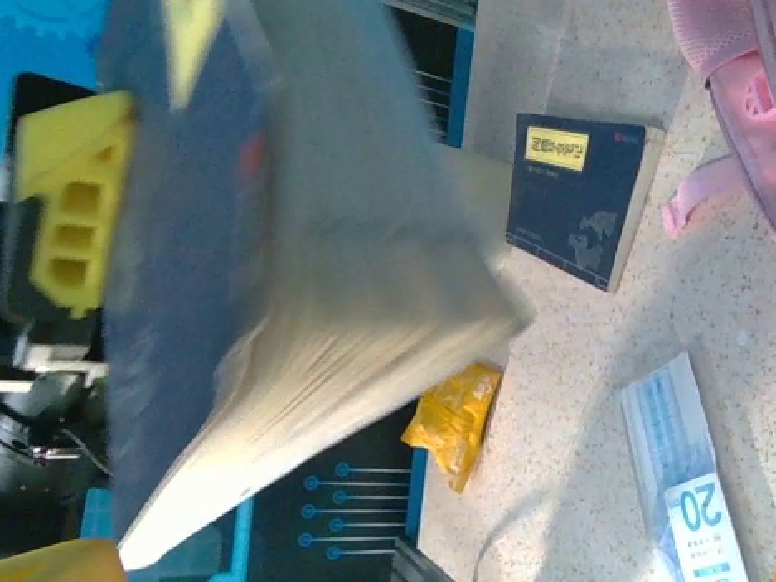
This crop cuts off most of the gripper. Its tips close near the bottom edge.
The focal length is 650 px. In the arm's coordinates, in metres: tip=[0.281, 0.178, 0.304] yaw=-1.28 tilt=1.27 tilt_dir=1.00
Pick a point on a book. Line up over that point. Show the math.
Book: pixel (289, 224)
Spot straight below the gripper: right of the image
Error right in the image ≈ 0.013 m, ignoring height (the point only appears left of the landing spot because of the viewpoint)
Error up in the image ≈ 0.042 m
Image right, in the arm's axes = (cos(yaw), sin(yaw)) = (cos(-1.28), sin(-1.28)) = (0.287, -0.958)
Image up, in the arm's axes = (-sin(yaw), cos(yaw)) = (0.958, 0.287)
Move = error right * image right + error up * image up = 0.013 * (0.287, -0.958) + 0.042 * (0.958, 0.287) = (0.044, 0.000) m
Goal = tip + move = (0.281, 0.178) + (0.044, 0.000) = (0.325, 0.178) m
Length of the move = sqrt(0.044^2 + 0.000^2) = 0.044 m
Lined up before the move (within 0.02 m)? 0.044 >= 0.02, so no
